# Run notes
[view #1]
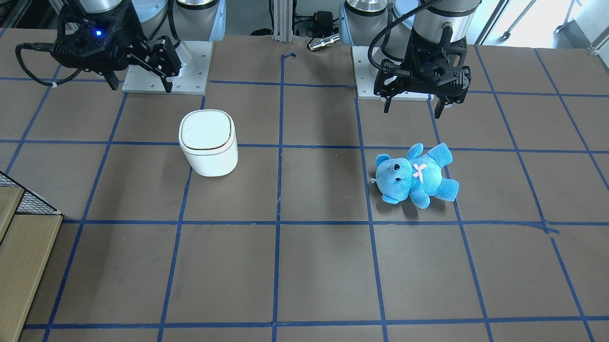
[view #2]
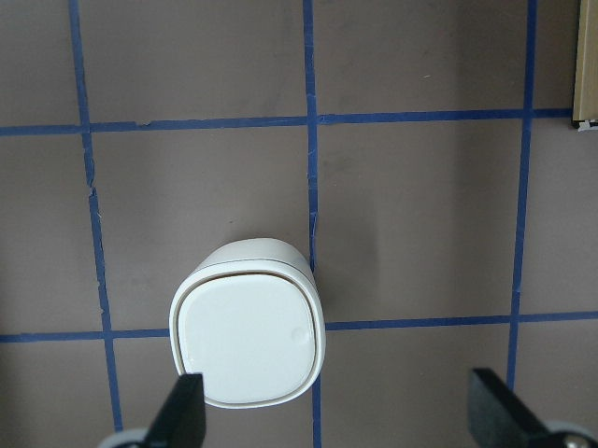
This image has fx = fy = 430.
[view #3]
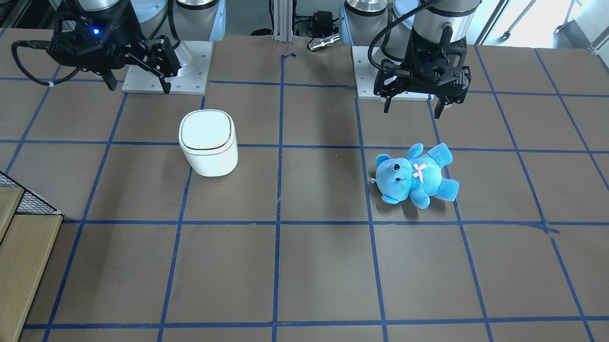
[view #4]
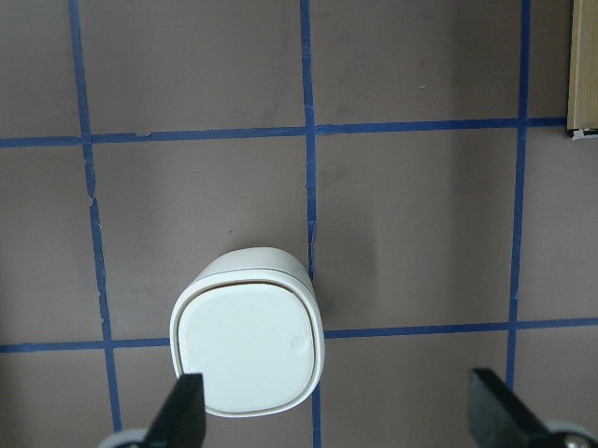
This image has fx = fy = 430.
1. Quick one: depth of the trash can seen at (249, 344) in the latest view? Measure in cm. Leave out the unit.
36.0
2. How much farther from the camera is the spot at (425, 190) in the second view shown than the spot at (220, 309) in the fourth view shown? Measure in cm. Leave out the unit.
12.5
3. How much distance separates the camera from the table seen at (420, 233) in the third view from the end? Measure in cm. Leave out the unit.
48.7
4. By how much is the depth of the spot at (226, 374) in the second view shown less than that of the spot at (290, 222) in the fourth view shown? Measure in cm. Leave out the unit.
12.2
